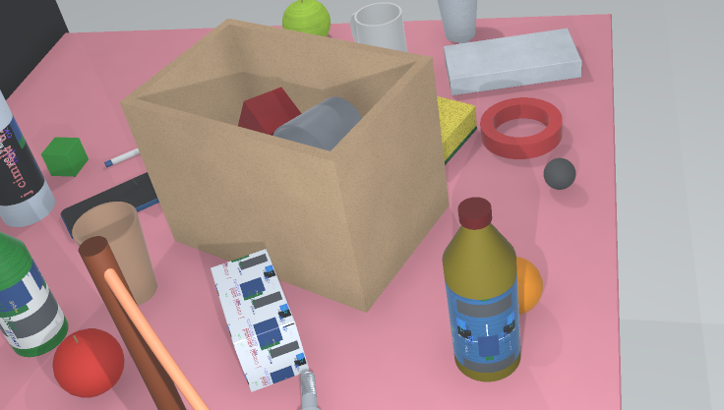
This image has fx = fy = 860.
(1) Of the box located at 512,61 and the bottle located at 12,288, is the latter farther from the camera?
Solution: No.
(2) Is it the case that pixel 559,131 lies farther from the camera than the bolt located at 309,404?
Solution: Yes.
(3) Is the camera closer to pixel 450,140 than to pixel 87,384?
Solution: No.
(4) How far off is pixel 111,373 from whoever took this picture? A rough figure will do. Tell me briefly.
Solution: Looks like 91 cm.
